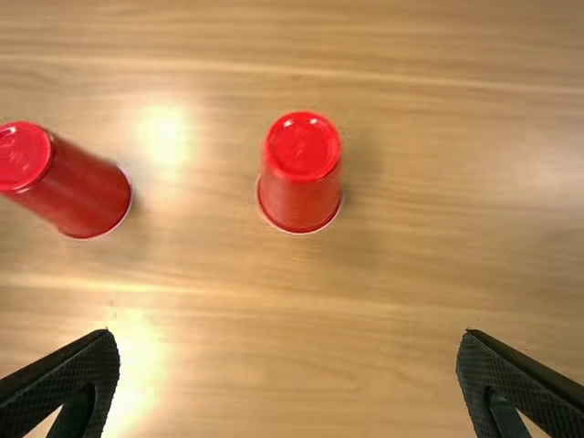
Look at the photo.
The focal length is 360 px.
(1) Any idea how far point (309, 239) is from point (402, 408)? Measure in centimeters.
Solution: approximately 18.9 cm
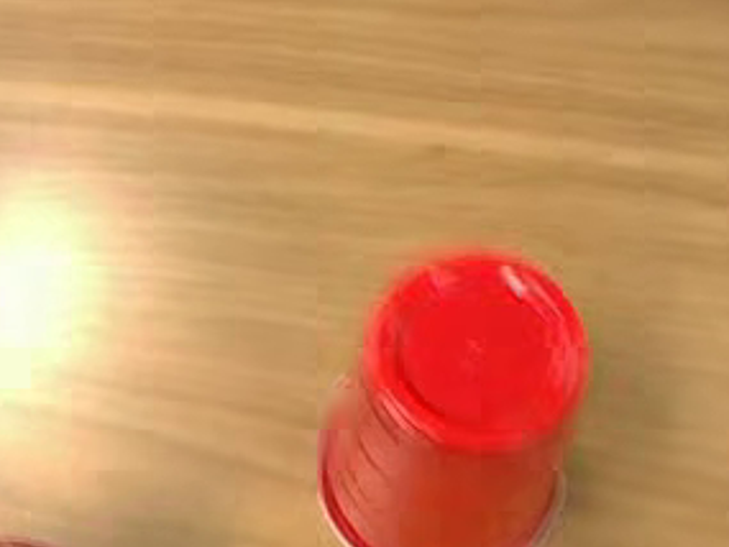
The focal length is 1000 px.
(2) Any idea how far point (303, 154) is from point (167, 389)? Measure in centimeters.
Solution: approximately 12.5 cm
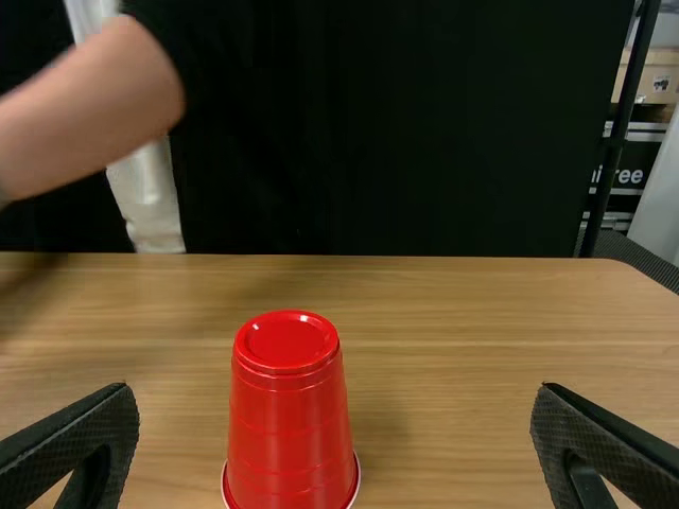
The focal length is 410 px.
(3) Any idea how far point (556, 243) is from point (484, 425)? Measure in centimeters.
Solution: approximately 68.6 cm
